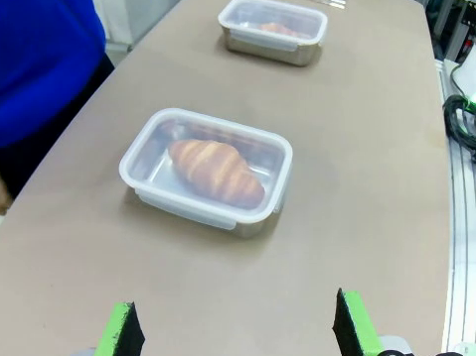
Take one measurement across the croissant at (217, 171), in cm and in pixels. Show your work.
Physical size ≈ 12.0 cm
Edges: (171, 159), (259, 182)
Apparent size = √((259 - 171)² + (182 - 159)²) = 91 px
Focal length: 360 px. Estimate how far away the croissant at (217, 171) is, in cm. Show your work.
Depth = focal length · physical size / apparent size = 360 · 12.0 / 91 = 47.5 cm
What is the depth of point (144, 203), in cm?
45.8
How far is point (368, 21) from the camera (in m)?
0.737
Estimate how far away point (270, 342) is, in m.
0.366
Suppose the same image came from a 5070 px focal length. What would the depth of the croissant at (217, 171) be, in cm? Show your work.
Depth = focal length · physical size / apparent size = 5070 · 12.0 / 91 = 668.6 cm
